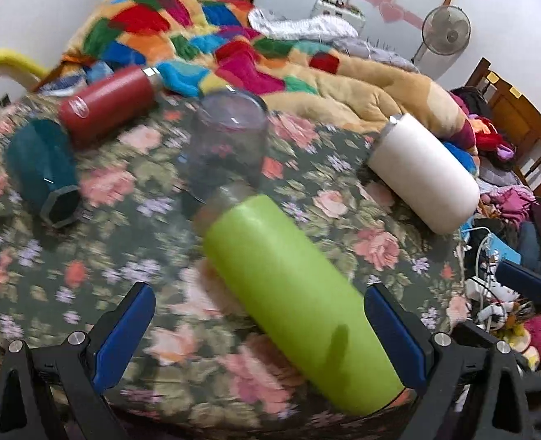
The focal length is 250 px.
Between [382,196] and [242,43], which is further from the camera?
[242,43]

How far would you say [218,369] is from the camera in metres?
0.155

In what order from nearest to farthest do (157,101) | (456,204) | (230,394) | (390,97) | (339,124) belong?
1. (230,394)
2. (456,204)
3. (157,101)
4. (339,124)
5. (390,97)

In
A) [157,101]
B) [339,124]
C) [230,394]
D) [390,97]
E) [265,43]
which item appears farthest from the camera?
[265,43]

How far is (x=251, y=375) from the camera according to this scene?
0.158m

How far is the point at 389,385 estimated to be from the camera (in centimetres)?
12.0

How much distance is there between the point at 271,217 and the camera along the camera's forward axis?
160mm

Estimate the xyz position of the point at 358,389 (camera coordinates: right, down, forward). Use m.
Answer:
(0.055, 0.105, 0.124)

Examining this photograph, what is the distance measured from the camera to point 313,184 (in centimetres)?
25.9

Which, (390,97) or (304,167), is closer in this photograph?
(304,167)

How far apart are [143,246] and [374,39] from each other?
2.250 meters

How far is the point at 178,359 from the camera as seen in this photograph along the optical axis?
151mm

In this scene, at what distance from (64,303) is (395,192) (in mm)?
363

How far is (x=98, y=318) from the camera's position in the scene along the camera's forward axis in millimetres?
148

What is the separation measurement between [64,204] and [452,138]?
34.03 inches

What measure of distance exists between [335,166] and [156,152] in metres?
0.197

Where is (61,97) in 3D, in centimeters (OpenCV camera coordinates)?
(-49.1, -28.9, 38.8)

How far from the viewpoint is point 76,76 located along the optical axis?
439 millimetres

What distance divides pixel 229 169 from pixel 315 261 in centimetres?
9.1

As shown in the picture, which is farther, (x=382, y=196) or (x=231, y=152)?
(x=382, y=196)

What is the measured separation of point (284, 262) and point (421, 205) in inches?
7.45

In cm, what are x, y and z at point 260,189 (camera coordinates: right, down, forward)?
(-0.9, -2.9, 24.0)

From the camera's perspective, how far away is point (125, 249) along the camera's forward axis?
0.592 ft
